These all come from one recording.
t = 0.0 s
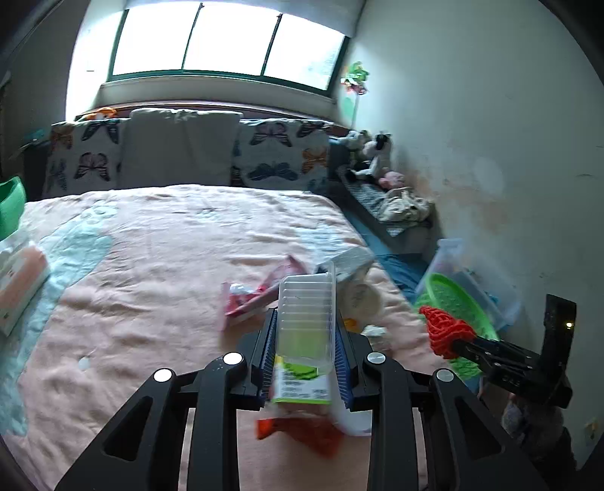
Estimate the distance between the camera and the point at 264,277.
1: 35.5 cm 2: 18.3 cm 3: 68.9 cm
1
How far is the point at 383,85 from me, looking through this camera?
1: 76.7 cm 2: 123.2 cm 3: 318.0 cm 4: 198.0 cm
2
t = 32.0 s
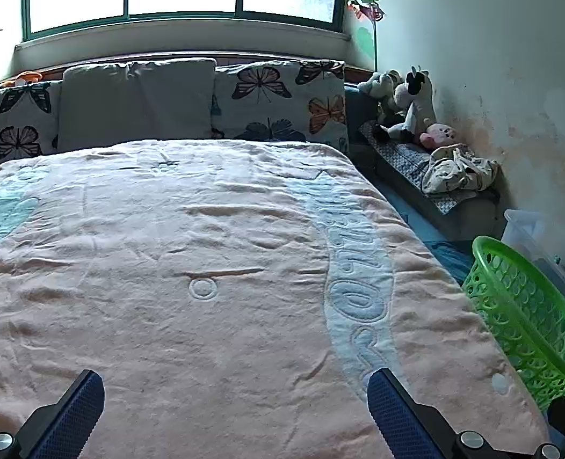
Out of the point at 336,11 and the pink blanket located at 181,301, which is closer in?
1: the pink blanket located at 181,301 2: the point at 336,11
1
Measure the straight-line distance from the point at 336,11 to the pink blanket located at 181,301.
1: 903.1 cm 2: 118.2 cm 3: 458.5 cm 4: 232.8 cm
4
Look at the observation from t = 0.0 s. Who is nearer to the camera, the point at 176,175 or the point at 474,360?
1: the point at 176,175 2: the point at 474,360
2
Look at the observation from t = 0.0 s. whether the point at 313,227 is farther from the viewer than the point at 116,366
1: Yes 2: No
1
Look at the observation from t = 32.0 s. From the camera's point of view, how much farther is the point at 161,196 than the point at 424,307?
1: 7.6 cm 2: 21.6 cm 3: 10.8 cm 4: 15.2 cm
3
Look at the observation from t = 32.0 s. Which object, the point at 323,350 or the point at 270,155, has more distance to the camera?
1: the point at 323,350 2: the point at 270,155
2
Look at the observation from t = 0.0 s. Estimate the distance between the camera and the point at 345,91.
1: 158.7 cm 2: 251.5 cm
1
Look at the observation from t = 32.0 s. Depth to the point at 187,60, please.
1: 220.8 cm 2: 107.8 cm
2
